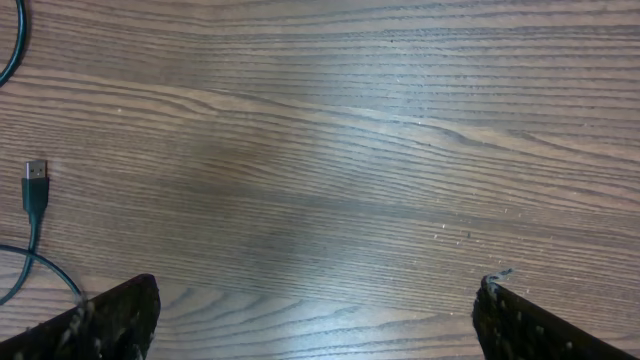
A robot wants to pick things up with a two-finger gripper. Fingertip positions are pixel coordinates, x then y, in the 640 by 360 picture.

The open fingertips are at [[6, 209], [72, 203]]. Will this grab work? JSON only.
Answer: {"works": true}

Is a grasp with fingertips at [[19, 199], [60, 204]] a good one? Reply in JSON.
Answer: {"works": true}

